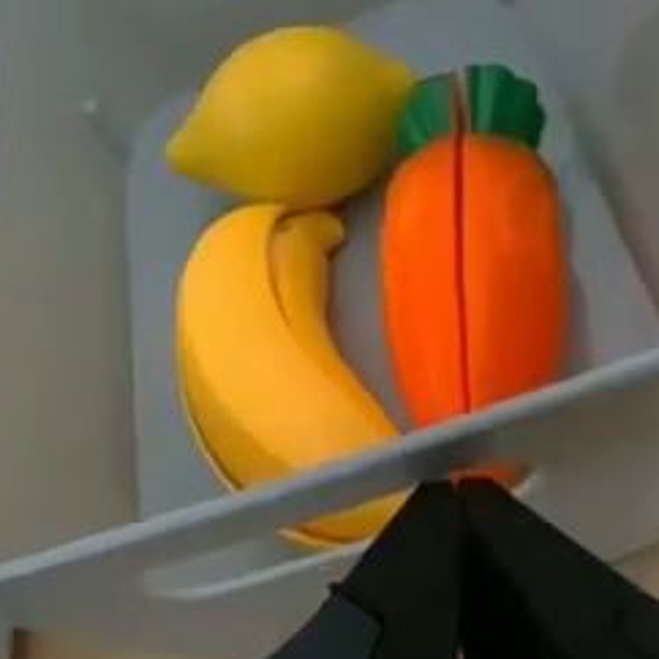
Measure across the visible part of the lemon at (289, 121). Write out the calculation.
Actual size ~ 4.0 cm
Edges: (259, 200), (327, 28)
Size in pixels = sqrt((327 - 259)**2 + (200 - 28)**2) = 185 px
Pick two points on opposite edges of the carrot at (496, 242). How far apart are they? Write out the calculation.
Actual size ~ 3.5 cm
Edges: (380, 251), (564, 238)
Size in pixels = sqrt((564 - 380)**2 + (251 - 238)**2) = 184 px
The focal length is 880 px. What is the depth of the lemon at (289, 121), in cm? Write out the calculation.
Distance from the camera = focal length * actual size / size in pixels = 880 * 4.0 / 185 = 19.0 cm
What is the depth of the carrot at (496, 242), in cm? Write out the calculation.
Distance from the camera = focal length * actual size / size in pixels = 880 * 3.5 / 184 = 16.7 cm
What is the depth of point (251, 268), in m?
0.178
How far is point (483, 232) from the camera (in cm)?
15.9
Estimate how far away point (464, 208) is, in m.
0.162
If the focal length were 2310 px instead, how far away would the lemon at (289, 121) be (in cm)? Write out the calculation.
Distance from the camera = focal length * actual size / size in pixels = 2310 * 4.0 / 185 = 49.9 cm
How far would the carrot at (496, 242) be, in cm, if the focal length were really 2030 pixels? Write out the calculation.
Distance from the camera = focal length * actual size / size in pixels = 2030 * 3.5 / 184 = 38.6 cm
